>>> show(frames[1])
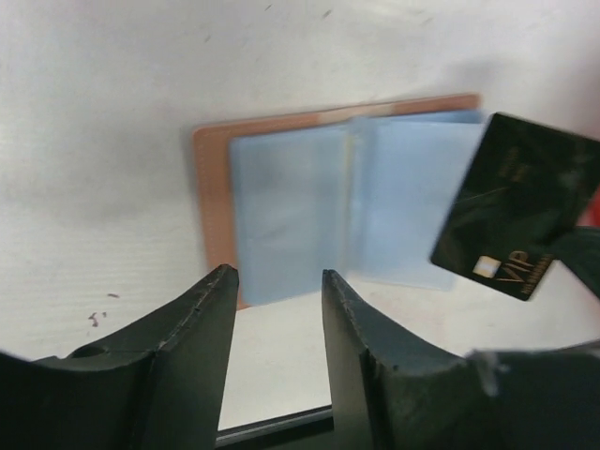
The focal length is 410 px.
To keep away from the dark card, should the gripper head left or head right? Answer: left
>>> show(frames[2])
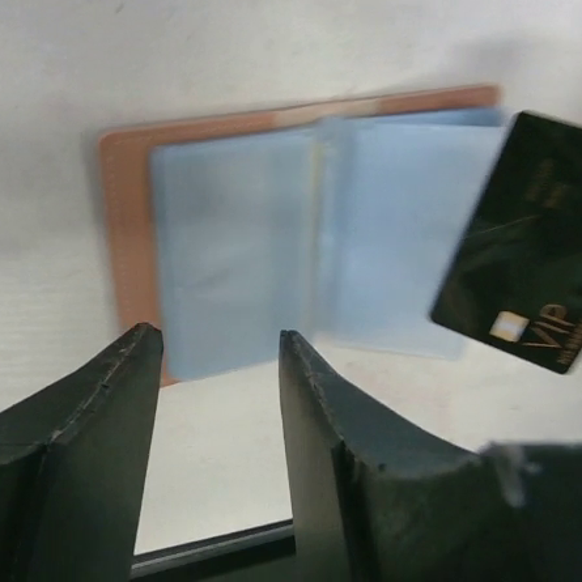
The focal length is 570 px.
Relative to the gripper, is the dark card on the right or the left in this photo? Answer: right
